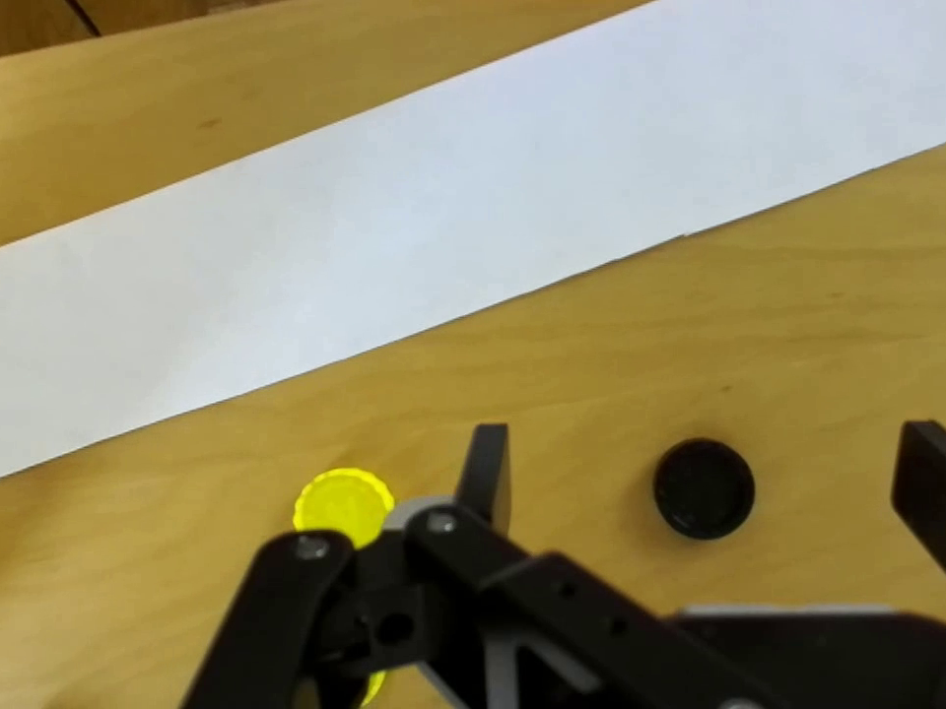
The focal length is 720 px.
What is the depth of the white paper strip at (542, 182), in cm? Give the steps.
Real size ≈ 7.4 cm
Endpoints: (499, 61), (575, 274)
Size in the image = √((575 − 499)² + (274 − 61)²) = 226 px
Depth = focal length × real size ÷ size in the image = 720 × 7.4 ÷ 226 = 23.6 cm
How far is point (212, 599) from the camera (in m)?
0.240
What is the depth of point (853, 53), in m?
0.230
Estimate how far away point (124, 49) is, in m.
0.241
